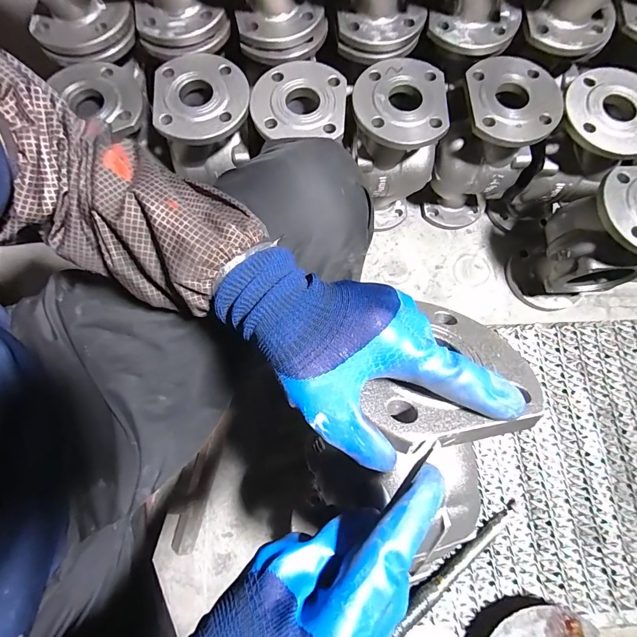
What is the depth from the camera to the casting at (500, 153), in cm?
69.4
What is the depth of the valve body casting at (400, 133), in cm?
68.6
